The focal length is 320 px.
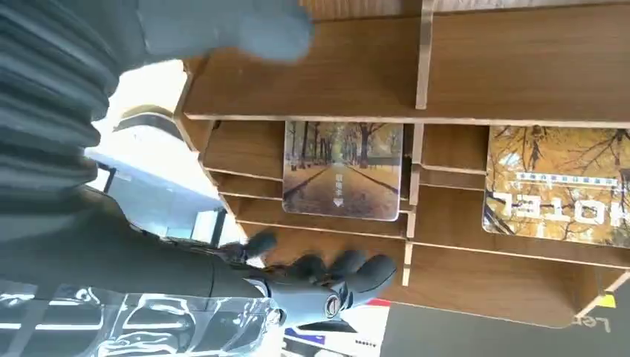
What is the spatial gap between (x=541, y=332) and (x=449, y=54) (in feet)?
1.06

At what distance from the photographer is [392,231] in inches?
7.26

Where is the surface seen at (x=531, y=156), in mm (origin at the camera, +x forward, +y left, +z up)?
(128, -87, 10)

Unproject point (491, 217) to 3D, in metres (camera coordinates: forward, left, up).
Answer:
(0.131, -0.072, -0.015)

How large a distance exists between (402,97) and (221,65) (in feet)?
0.31

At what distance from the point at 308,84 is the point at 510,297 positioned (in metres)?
0.19

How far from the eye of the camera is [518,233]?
128mm

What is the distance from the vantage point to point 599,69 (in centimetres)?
11.3

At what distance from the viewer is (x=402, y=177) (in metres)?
0.16

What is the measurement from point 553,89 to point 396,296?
16.2cm

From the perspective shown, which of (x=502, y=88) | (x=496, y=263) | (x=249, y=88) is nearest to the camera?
(x=502, y=88)

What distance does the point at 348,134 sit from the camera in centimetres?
15.6

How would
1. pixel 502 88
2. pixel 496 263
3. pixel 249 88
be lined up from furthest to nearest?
1. pixel 496 263
2. pixel 249 88
3. pixel 502 88

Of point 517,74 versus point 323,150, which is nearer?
point 517,74

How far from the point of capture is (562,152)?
12.5 centimetres

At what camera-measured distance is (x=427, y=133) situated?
147 millimetres

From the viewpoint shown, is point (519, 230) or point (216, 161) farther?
point (216, 161)

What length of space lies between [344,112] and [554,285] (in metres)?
0.18

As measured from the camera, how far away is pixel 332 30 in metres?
0.15

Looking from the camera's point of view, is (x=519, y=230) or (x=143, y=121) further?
(x=143, y=121)

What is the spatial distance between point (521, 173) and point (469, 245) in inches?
2.27

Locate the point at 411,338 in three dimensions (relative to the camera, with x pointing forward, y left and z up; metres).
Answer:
(0.366, -0.111, -0.180)

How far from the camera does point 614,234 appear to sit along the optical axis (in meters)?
0.12
